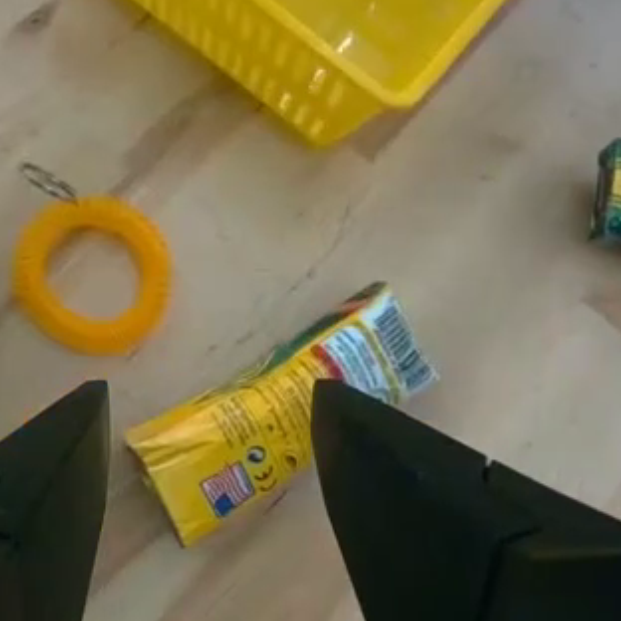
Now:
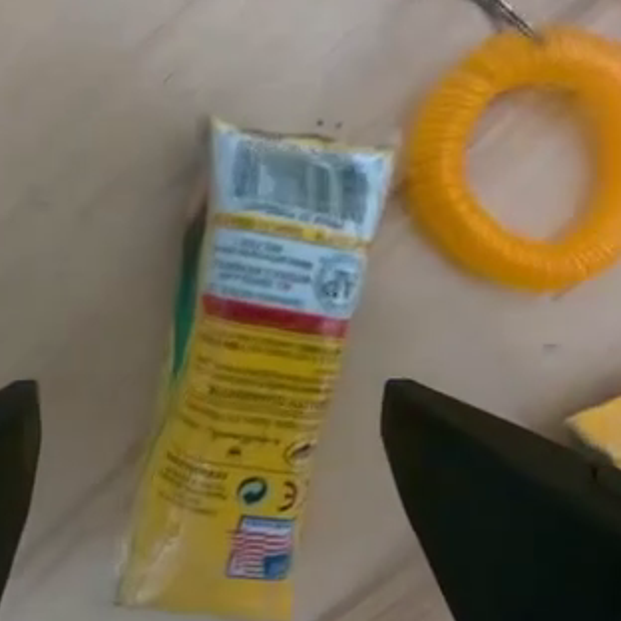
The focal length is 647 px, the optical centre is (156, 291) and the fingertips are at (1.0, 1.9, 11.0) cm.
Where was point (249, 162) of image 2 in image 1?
out of view
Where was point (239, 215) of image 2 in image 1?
out of view
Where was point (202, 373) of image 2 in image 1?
out of view
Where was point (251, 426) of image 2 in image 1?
out of view
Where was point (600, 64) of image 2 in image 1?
[125, 216]
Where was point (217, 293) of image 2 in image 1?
out of view
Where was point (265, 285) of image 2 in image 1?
out of view
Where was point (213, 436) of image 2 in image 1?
out of view
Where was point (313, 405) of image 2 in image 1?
out of view
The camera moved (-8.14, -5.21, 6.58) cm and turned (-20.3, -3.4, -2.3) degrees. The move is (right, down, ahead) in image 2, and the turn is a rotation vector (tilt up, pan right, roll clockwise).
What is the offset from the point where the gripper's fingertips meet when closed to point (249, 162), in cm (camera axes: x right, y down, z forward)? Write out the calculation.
Match in image 1: out of view, so can't triangulate
Depth by eye ≈ 10.9 cm
Right of the camera = (x − centre x) × depth / focal length = (249 − 156) × 10.9 / 647 = 1.6 cm
Down from the camera = (y − centre y) × depth / focal length = (162 − 291) × 10.9 / 647 = -2.2 cm
From the fingertips = (right, down, depth) − fingertips = (1.6, -2.2, 10.9) − (1.0, 1.9, 11.0) = (0.6, -4.1, -0.1) cm
Would closing now pinch that exact spot? no
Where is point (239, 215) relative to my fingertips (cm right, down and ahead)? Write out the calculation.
Match in image 1: out of view, so can't triangulate
Depth by eye ≈ 10.9 cm
Right of the camera = (x − centre x) × depth / focal length = (239 − 156) × 10.9 / 647 = 1.4 cm
Down from the camera = (y − centre y) × depth / focal length = (215 − 291) × 10.9 / 647 = -1.3 cm
From the fingertips = (right, down, depth) − fingertips = (1.4, -1.3, 10.9) − (1.0, 1.9, 11.0) = (0.4, -3.2, -0.1) cm
Would closing now pinch that exact spot? no
